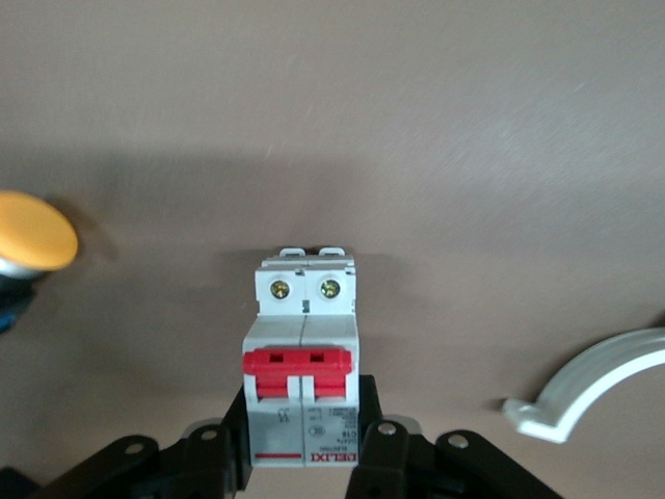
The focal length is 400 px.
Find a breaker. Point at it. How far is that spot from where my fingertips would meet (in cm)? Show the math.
Where the fingertips would meet: at (308, 397), depth ≈ 16.4 cm
Breaker: at (301, 347), depth ≈ 13.0 cm
Forward = object depth − fingertip depth = 13.0 − 16.4 = -3.4 cm
Right of the fingertips ≈ 0.0 cm
Down from the fingertips ≈ -2.8 cm
Straight-line distance = √(forward² + right² + down²) = √((-3.4)² + 0.0² + (-2.8)²) = 4.4 cm
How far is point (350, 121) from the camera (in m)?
0.17
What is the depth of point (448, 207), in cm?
17.9
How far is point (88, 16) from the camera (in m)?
0.17
